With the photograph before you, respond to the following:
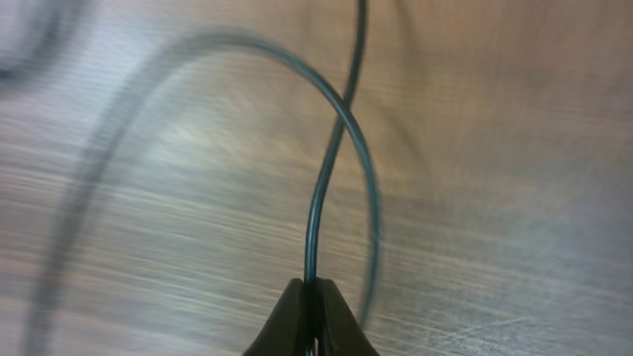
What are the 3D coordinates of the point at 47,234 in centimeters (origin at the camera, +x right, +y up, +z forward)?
(-12.8, -2.8, 15.3)

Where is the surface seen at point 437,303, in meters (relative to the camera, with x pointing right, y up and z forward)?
(0.053, -0.053, 0.135)

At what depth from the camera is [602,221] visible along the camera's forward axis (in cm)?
12.6

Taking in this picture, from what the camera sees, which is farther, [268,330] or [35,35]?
[35,35]

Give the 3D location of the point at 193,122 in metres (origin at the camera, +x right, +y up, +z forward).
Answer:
(-0.053, 0.024, 0.142)

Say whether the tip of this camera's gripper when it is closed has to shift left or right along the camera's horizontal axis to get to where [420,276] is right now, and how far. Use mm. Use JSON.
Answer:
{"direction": "right", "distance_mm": 46}

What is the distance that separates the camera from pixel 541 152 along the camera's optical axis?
0.127 m

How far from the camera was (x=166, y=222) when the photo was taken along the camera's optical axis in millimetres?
146

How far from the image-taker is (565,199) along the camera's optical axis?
4.99 inches

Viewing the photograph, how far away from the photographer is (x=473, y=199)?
0.429 ft

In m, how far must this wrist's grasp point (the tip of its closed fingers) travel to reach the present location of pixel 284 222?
0.049

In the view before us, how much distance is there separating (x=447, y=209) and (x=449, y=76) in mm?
54

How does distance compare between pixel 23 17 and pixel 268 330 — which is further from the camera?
pixel 23 17

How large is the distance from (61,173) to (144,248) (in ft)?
0.177

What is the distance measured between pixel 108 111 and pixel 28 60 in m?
0.046

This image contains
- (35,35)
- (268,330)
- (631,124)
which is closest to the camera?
(268,330)

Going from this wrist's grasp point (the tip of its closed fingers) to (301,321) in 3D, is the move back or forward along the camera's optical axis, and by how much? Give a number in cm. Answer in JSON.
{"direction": "back", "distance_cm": 2.4}

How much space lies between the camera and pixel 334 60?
13.3 cm

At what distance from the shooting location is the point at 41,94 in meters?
0.149

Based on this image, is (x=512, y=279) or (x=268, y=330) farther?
(x=512, y=279)

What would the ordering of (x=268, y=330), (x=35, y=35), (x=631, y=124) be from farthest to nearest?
(x=35, y=35) > (x=631, y=124) > (x=268, y=330)

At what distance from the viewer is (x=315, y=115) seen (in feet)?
0.445

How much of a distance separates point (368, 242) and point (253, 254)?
0.051 metres

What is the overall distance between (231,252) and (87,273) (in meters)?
0.073

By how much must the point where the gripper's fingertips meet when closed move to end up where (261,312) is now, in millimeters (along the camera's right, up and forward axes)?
(-23, -26, 49)

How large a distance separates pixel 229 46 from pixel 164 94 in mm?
36

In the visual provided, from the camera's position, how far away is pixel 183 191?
0.144 metres
